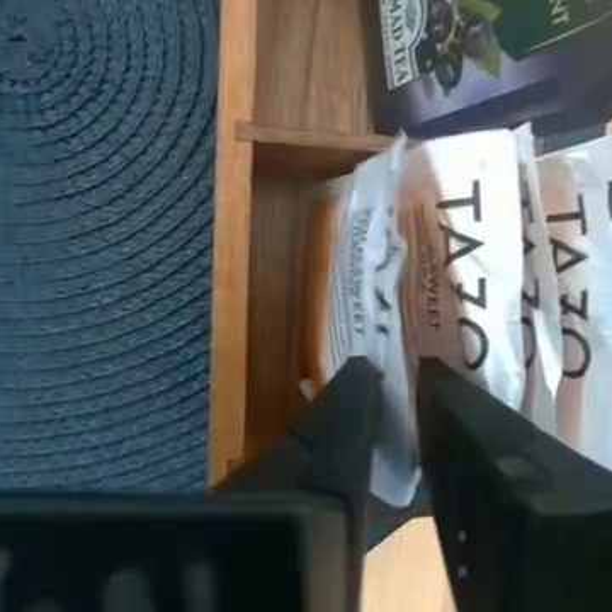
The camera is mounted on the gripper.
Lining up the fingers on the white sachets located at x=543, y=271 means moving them 0.029 meters to the right and 0.024 meters up.
